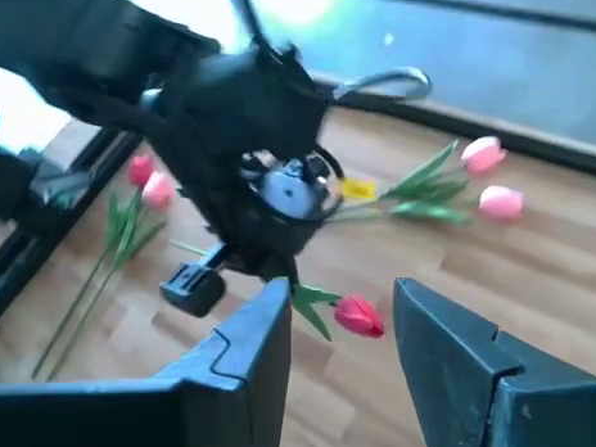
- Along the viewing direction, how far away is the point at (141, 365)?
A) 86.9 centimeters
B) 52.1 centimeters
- B)
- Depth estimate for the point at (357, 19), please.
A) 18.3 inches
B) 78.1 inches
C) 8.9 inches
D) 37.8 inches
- B)
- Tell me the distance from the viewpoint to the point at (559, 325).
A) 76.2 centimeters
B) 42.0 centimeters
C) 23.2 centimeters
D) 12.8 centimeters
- B)
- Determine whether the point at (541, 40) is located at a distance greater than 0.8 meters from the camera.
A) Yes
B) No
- A)
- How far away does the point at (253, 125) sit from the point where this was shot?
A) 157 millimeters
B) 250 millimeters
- B)
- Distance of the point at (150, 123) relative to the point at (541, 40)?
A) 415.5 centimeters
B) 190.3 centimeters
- B)
